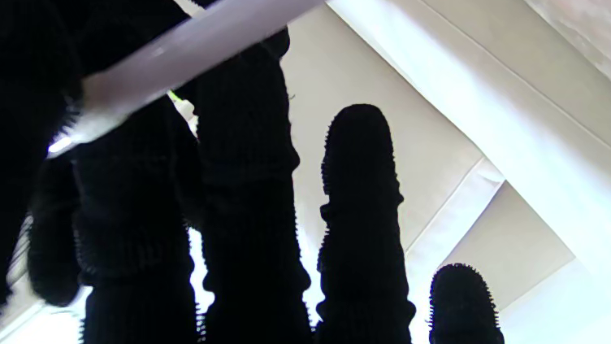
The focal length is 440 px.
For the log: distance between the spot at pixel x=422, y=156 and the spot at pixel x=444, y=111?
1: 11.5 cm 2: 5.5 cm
2: 5.5 cm
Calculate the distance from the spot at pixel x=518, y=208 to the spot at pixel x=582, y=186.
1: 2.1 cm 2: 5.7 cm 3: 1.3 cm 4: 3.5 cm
2: 5.7 cm
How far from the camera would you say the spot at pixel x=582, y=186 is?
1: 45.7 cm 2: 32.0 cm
1: 45.7 cm
